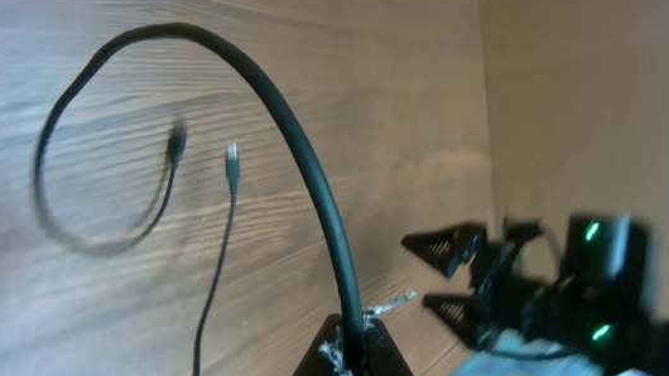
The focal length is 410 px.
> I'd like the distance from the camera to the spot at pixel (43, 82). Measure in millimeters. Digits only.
353
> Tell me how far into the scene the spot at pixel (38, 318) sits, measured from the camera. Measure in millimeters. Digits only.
352
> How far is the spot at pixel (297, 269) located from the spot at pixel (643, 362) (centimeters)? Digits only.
36.9
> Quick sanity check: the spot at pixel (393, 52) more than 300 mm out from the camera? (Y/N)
Y
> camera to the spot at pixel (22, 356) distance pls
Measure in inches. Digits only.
13.6
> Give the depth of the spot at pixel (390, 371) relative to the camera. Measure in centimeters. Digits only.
6.5
